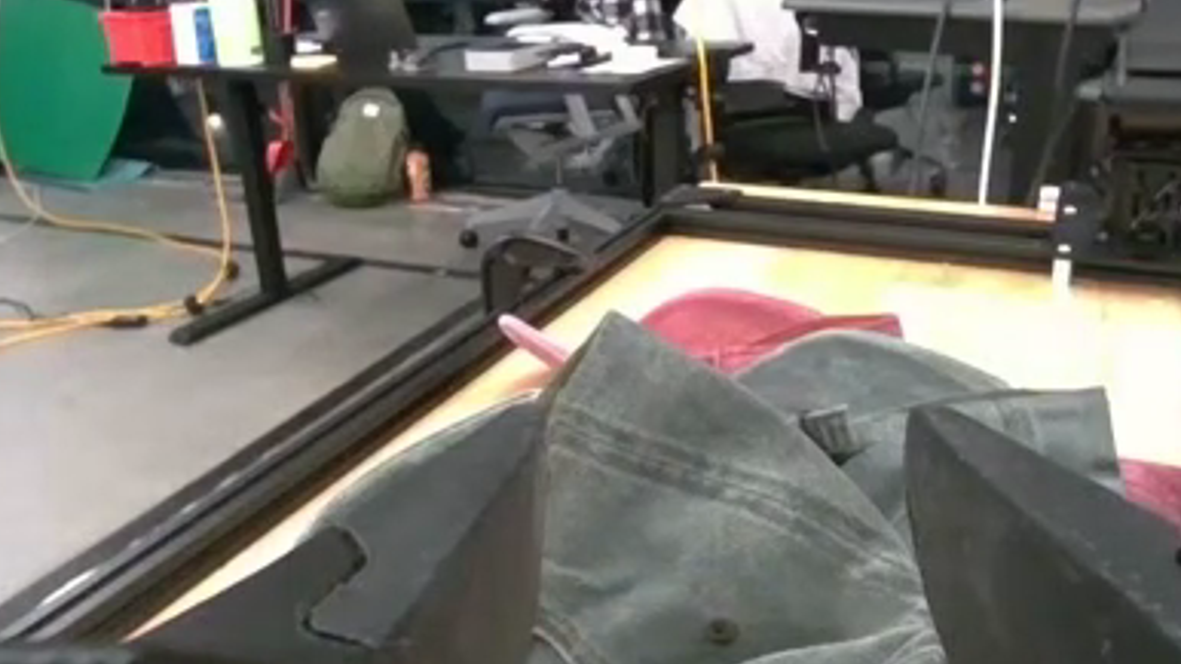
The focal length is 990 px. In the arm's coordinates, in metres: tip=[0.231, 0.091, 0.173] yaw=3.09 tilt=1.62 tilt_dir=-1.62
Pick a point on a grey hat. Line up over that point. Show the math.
Grey hat: at (711, 546)
Spot straight below the gripper: below the image
Error right in the image ≈ 0.008 m
Error up in the image ≈ 0.167 m
Image right, in the arm's axes = (cos(yaw), sin(yaw)) = (cos(3.09), sin(3.09)) = (-0.999, 0.052)
Image up, in the arm's axes = (-sin(yaw), cos(yaw)) = (-0.052, -0.999)
Move = error right * image right + error up * image up = 0.008 * (-0.999, 0.052) + 0.167 * (-0.052, -0.999) = (-0.017, -0.166) m
Target = tip + move = (0.231, 0.091) + (-0.017, -0.166) = (0.214, -0.075) m
Length of the move = sqrt((-0.017)^2 + (-0.166)^2) = 0.167 m
Lined up to begin with (within 0.02 m)? 0.167 >= 0.02, so no
